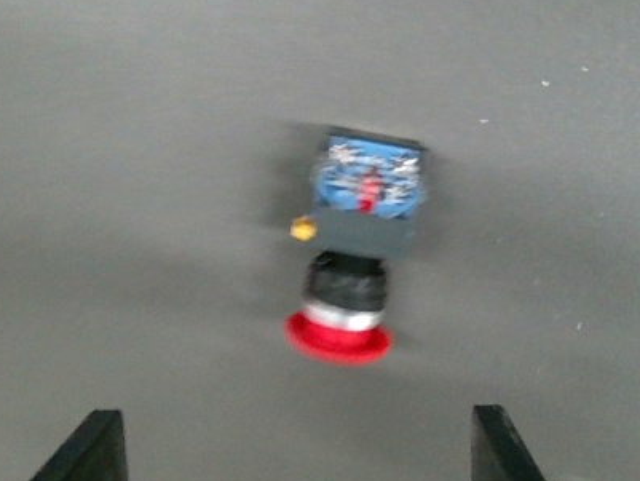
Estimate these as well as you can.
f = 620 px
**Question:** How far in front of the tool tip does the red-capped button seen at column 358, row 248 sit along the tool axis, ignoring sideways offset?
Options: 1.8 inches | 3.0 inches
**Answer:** 1.8 inches

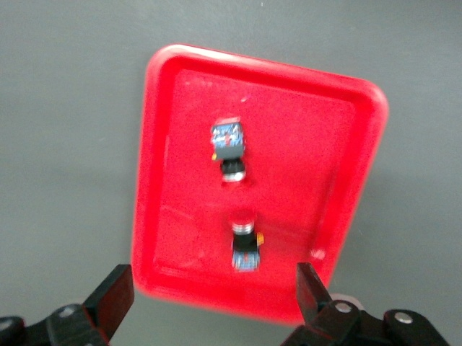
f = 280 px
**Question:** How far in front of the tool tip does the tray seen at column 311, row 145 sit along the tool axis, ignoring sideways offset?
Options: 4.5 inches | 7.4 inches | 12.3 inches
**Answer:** 7.4 inches

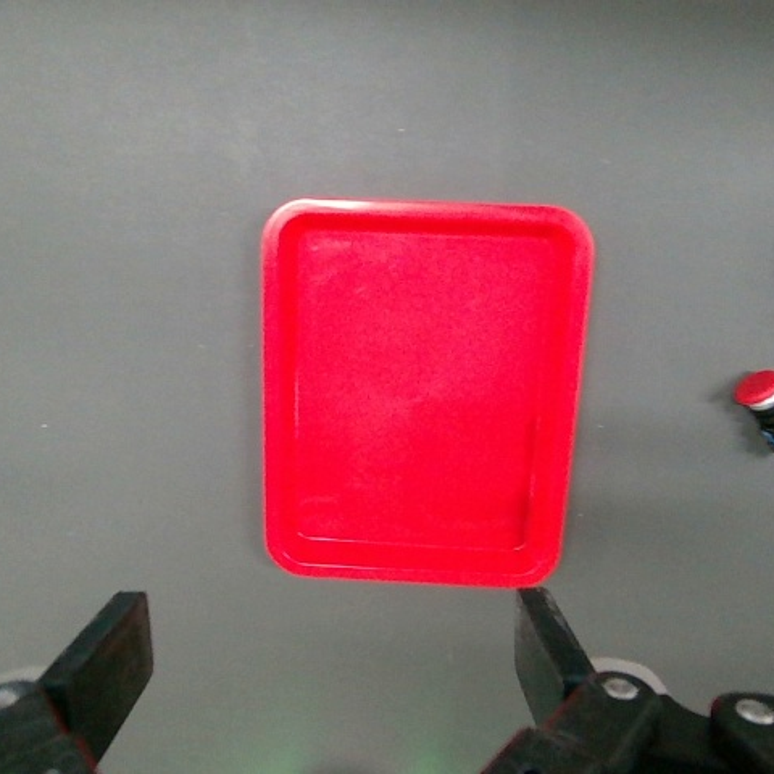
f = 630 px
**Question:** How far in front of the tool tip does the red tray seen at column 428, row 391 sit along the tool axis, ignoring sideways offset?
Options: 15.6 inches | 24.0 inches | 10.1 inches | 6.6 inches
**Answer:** 15.6 inches

